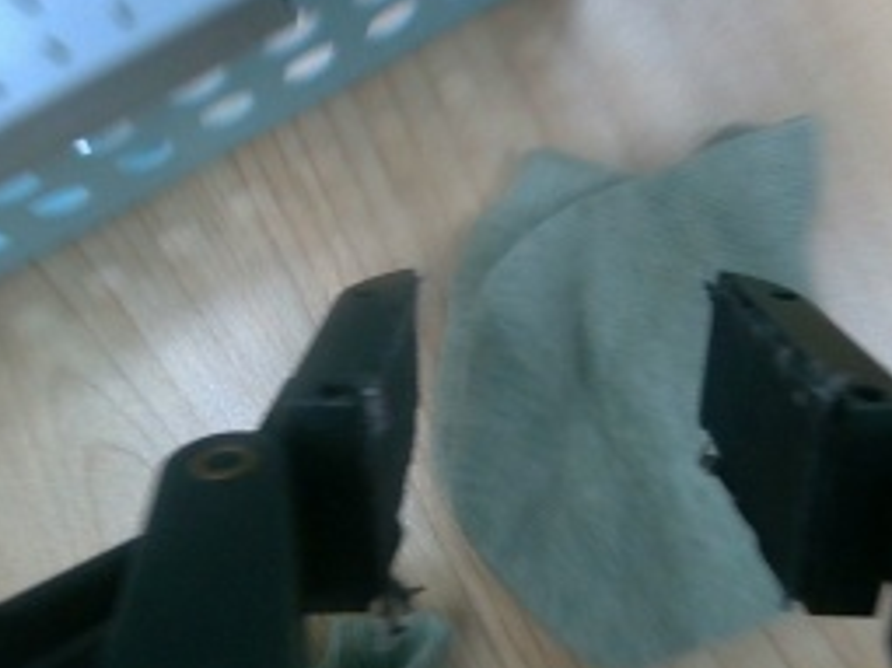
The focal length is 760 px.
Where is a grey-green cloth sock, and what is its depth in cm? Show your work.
Pixel: (599, 519)
Endpoints: (597, 662), (635, 177)
Size in pixels = √((635 - 597)² + (662 - 177)²) = 486 px
Real size ≈ 9.1 cm
Distance from the camera = focal length · real size / size in pixels = 760 · 9.1 / 486 = 14.2 cm
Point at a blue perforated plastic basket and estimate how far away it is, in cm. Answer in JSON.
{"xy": [131, 50], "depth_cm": 6.1}
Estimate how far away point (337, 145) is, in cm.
14.3
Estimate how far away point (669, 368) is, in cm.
14.2
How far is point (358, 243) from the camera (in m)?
0.142
